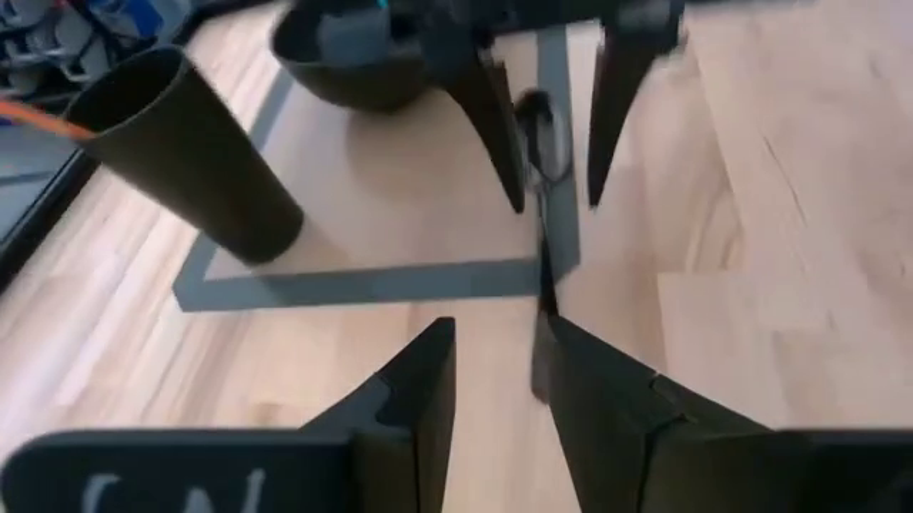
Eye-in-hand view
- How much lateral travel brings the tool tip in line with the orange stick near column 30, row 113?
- Estimate: 21.5 cm left.
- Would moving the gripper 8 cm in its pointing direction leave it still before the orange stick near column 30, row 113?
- yes
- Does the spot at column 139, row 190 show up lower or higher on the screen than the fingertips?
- The spot at column 139, row 190 is higher in the image.
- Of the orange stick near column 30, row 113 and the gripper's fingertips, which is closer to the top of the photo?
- The orange stick near column 30, row 113 is nearer the top of the photo than the gripper's fingertips.
